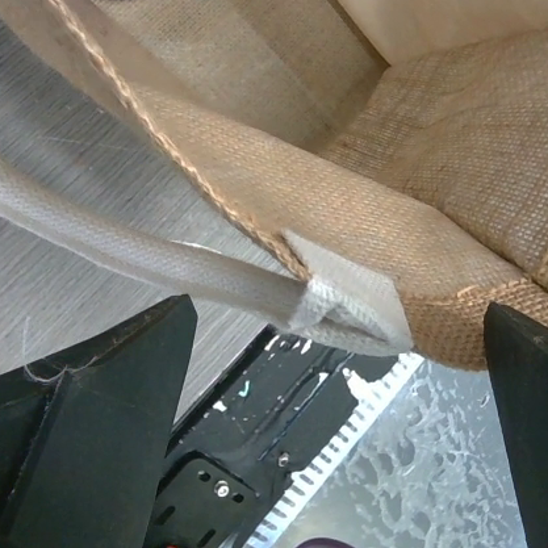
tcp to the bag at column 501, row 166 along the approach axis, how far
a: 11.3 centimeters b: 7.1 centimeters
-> b
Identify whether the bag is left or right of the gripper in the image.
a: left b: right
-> b
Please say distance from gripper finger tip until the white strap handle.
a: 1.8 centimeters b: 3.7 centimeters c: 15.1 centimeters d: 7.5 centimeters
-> b
